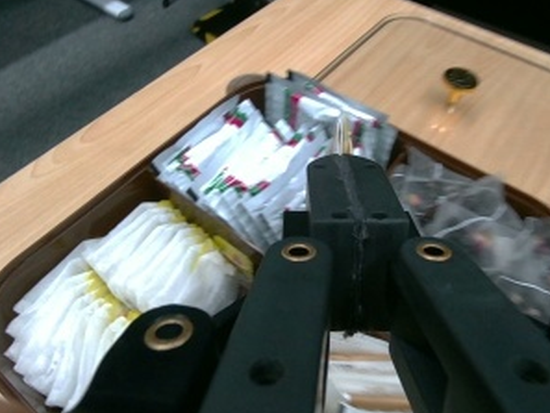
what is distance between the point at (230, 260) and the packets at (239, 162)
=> About 65 mm.
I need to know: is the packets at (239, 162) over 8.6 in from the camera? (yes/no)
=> yes
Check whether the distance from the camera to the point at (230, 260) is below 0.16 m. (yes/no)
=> no
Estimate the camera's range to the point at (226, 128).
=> The point at (226, 128) sits about 284 mm away.
